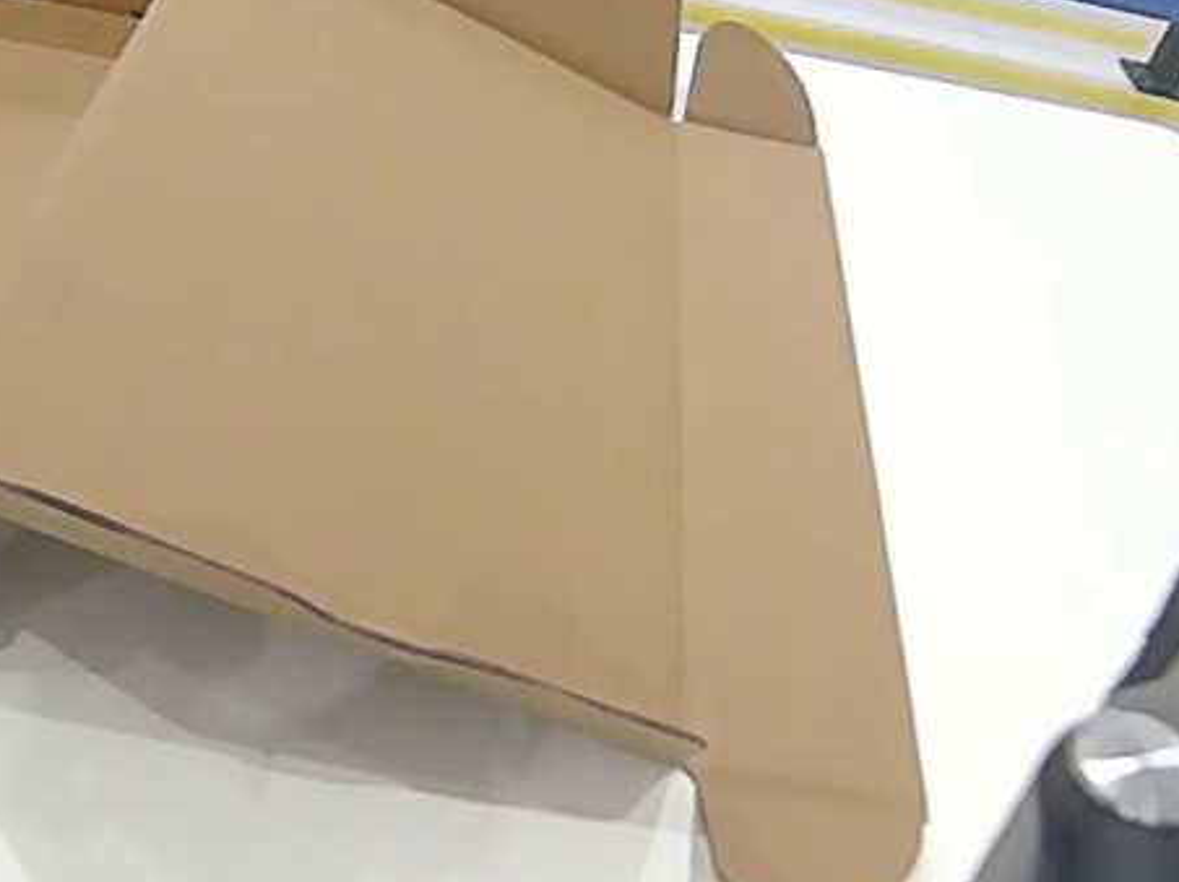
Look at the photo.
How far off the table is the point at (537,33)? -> around 3.0 cm
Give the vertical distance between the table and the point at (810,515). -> around 0.0 cm
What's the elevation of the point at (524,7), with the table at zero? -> around 3.8 cm
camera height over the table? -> around 28.3 cm
